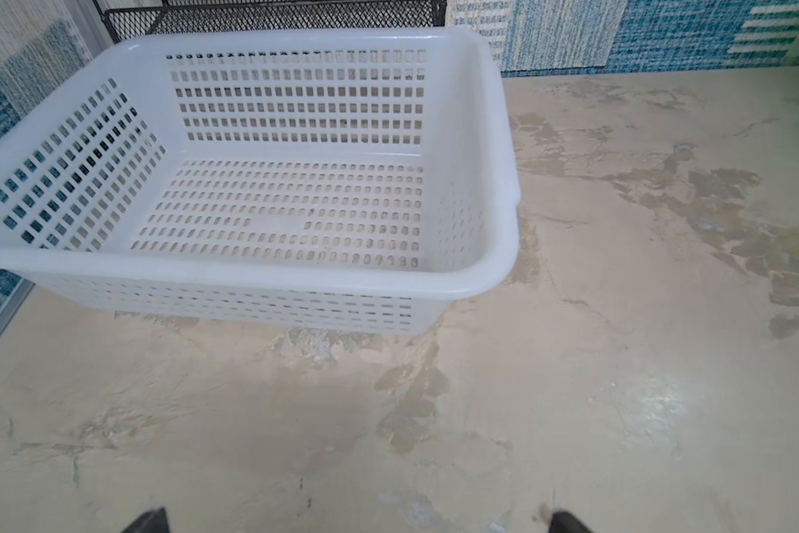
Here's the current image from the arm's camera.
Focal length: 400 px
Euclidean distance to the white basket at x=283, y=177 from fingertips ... 339 mm
